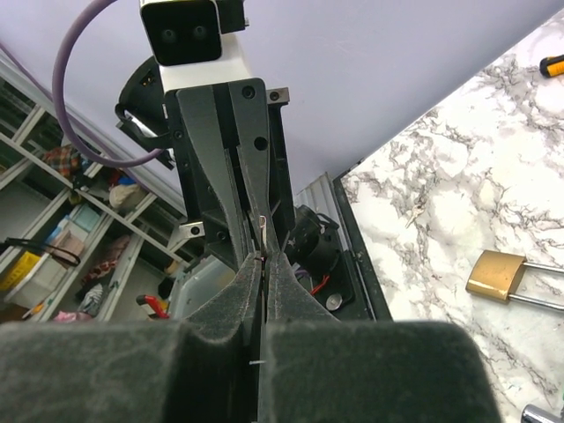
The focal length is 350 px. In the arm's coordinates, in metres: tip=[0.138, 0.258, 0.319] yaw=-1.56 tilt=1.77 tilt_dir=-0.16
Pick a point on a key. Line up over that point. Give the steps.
Key: pixel (263, 226)
Where the gripper would land: below the image
Offset right in the image ≈ -0.003 m
Offset up in the image ≈ 0.023 m
Image right, in the arm's axes = (cos(yaw), sin(yaw)) = (cos(-1.56), sin(-1.56)) = (0.011, -1.000)
Image up, in the arm's axes = (-sin(yaw), cos(yaw)) = (1.000, 0.011)
Move = offset right × image right + offset up × image up = -0.003 × (0.011, -1.000) + 0.023 × (1.000, 0.011) = (0.023, 0.003) m
Goal = tip + move = (0.138, 0.258) + (0.023, 0.003) = (0.161, 0.261) m
Distance to move = √(0.023² + 0.003²) = 0.023 m
Lined up before the move (within 0.02 m)? 0.023 ≥ 0.02, so no
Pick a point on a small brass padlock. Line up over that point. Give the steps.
Small brass padlock: pixel (496, 274)
Where the gripper would land: below the image
Offset right in the image ≈ 0.069 m
Offset up in the image ≈ 0.162 m
Image right, in the arm's axes = (cos(yaw), sin(yaw)) = (cos(-1.56), sin(-1.56)) = (0.011, -1.000)
Image up, in the arm's axes = (-sin(yaw), cos(yaw)) = (1.000, 0.011)
Move = offset right × image right + offset up × image up = 0.069 × (0.011, -1.000) + 0.162 × (1.000, 0.011) = (0.163, -0.067) m
Goal = tip + move = (0.138, 0.258) + (0.163, -0.067) = (0.301, 0.191) m
Distance to move = √(0.163² + (-0.067)²) = 0.176 m
Lined up before the move (within 0.02 m)? 0.176 ≥ 0.02, so no
